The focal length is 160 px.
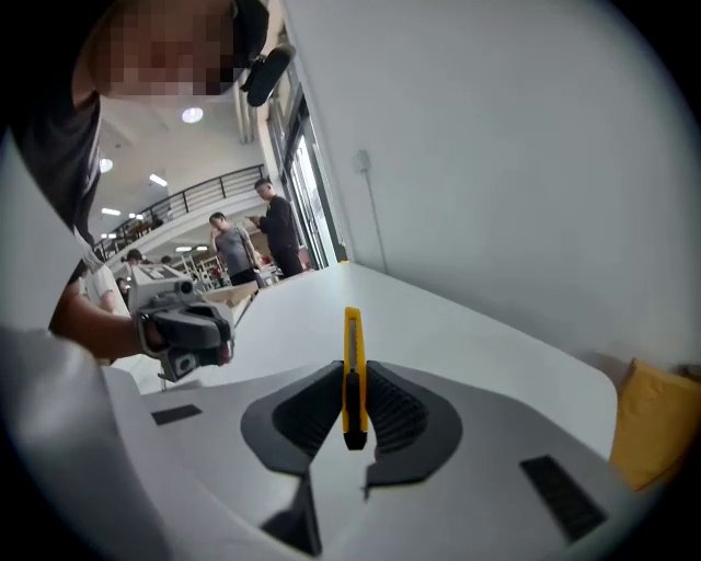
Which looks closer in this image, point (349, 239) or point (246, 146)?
point (349, 239)

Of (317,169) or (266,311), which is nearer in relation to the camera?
(266,311)

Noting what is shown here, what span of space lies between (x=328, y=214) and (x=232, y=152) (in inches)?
203.86

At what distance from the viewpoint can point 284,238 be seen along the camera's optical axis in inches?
71.34

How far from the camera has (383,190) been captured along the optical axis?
62.8 cm

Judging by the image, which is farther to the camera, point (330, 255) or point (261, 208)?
point (261, 208)

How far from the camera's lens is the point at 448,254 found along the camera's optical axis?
0.476 m

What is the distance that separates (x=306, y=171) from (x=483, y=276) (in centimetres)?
272.5

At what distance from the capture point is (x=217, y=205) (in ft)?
13.679

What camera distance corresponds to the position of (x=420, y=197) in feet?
1.624

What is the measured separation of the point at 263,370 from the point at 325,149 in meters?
1.154

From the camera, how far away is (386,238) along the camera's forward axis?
28.92 inches

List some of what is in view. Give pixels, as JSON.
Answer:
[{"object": "yellow utility knife", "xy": [351, 367]}]

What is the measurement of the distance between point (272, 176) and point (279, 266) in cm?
336.6

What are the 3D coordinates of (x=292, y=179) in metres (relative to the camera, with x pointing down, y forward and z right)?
(-2.047, 3.030, -1.198)

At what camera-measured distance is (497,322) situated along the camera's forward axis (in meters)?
0.284

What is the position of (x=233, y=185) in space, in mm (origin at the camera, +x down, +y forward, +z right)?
(-2972, 4268, -3767)

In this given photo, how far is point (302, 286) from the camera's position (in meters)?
0.876
